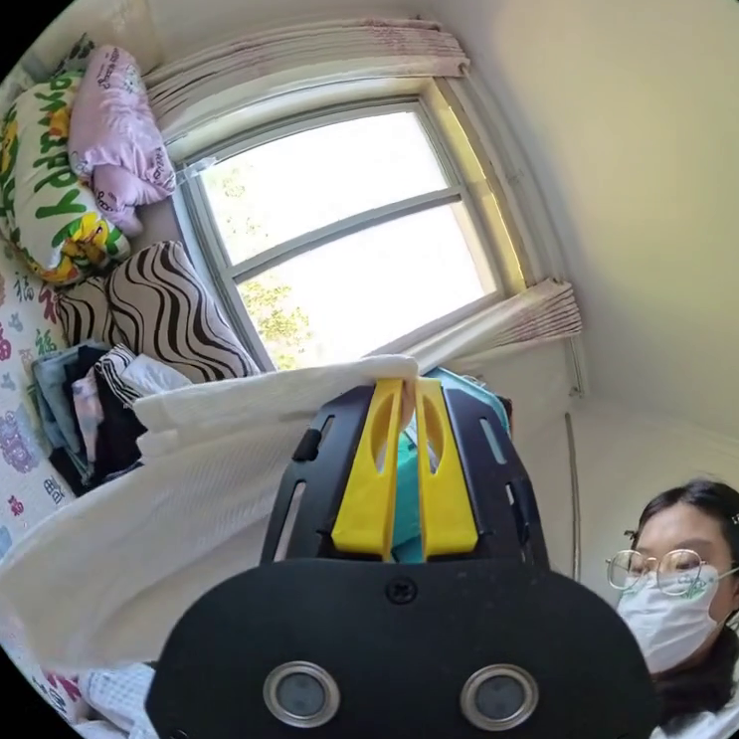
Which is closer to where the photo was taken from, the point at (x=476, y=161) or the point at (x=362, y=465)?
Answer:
The point at (x=362, y=465).
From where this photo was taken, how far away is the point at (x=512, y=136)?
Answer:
1.47m.
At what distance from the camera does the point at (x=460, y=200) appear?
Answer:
1.77m.
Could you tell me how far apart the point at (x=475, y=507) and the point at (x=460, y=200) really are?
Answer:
2.22m.
